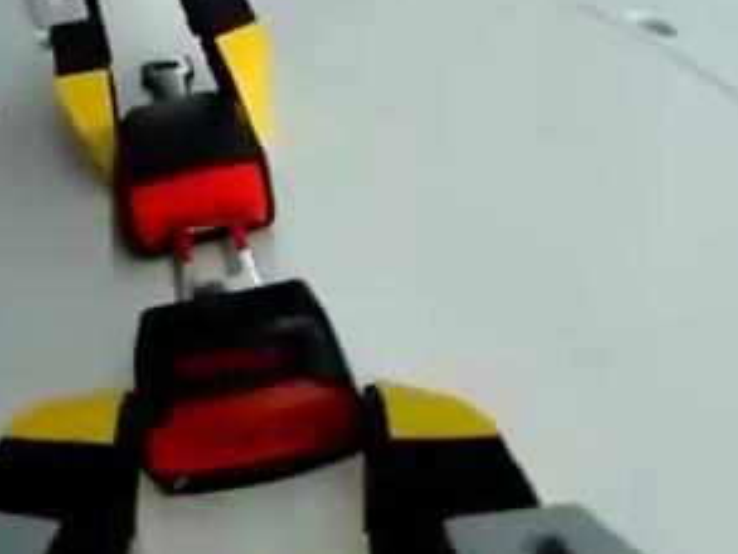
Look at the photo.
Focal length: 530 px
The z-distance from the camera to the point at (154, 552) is 11 cm.
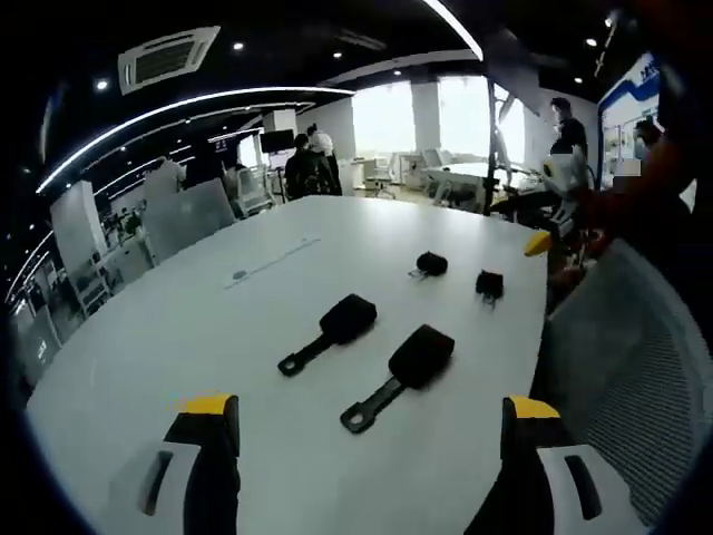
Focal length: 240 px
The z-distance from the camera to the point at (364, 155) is 495 cm.
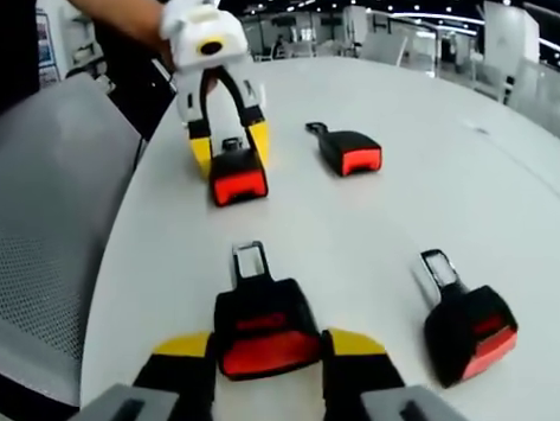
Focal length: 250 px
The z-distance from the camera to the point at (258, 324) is 11 cm.
